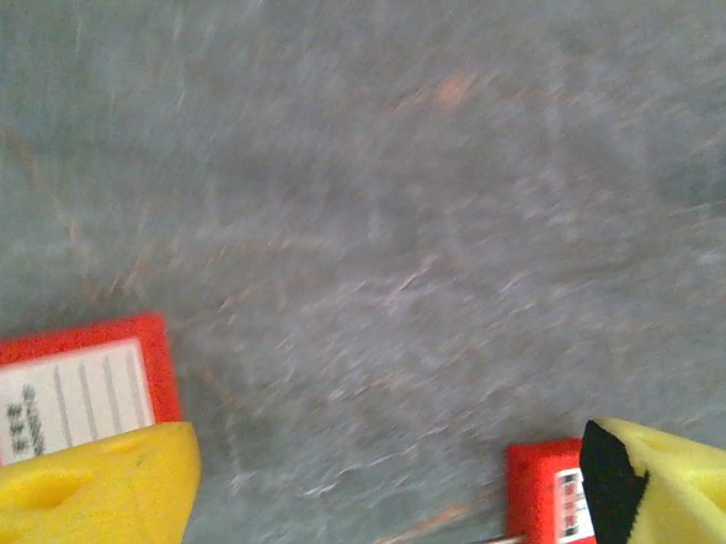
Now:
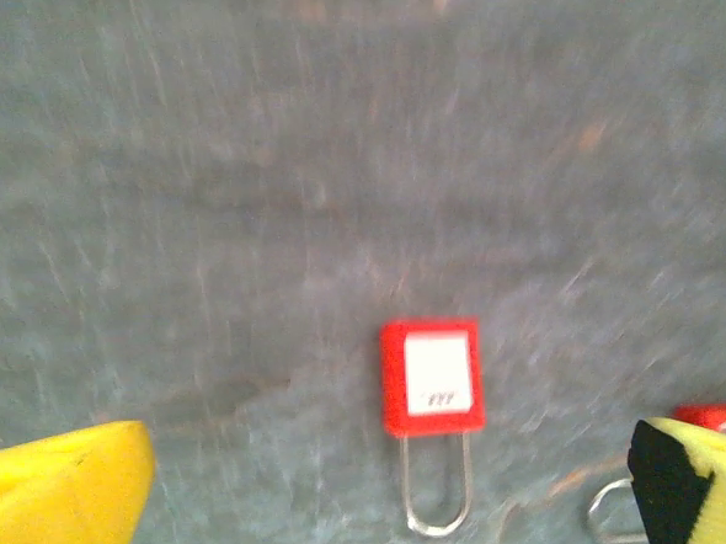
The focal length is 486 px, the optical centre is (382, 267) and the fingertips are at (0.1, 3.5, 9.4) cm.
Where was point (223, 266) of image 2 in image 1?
out of view
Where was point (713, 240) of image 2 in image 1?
[577, 238]
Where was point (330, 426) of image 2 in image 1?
out of view
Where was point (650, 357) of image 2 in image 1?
[490, 384]
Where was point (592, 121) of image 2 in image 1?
[457, 71]
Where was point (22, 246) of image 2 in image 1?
out of view
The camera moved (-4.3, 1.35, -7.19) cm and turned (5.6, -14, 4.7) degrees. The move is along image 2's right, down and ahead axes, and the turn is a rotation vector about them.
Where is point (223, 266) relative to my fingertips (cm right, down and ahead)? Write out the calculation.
Same point in image 1: out of view, so can't triangulate
Depth ≈ 20.5 cm
Right of the camera = (x − centre x) × depth / focal length = (223 − 382) × 20.5 / 486 = -6.7 cm
Down from the camera = (y − centre y) × depth / focal length = (266 − 267) × 20.5 / 486 = 0.0 cm
Offset = (right, down, depth) − fingertips = (-6.7, 0.0, 20.5) − (0.1, 3.5, 9.4) = (-6.8, -3.5, 11.1) cm
Between the fingers? no
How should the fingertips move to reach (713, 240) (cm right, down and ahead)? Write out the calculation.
Same point in image 1: (577, 238)
Lens distortion: small
Corrected for the turn = (577, 238) rotated by (-5.6, 14, -4.7) degrees = (731, 262)
Disparity in y = 262 − 240 = 22 px
Pixels from centre = 262 − 267 = -5 px
Depth = (focal length × move down − pixels from centre × move ahead) / disparity = (486 × 1.35 − (-5) × (-7.19)) / 22 = (656.1 − 35.95) / 22 = 620.15 / 22 = 28.2 cm
Right of the camera ≈ 19.4 cm
Down from the camera ≈ -1.6 cm
Offset = (right, down, depth) − fingertips = (19.4, -1.6, 28.2) − (0.1, 3.5, 9.4) = (19.3, -5.1, 18.8) cm
Between the fingers? no
